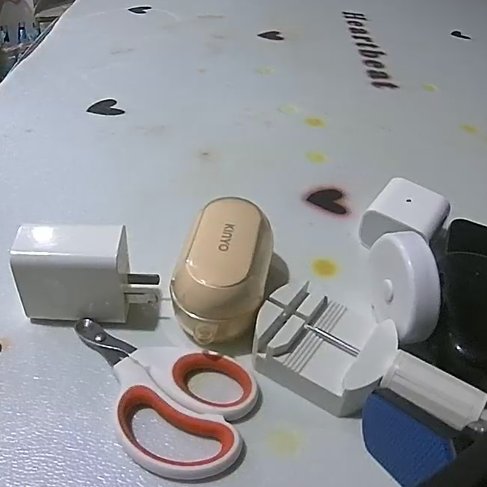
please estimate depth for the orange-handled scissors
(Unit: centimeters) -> ~23.9 centimetres
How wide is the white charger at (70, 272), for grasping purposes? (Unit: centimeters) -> ~4.4 centimetres
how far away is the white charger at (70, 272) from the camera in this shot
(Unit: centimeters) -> ~24.7 centimetres
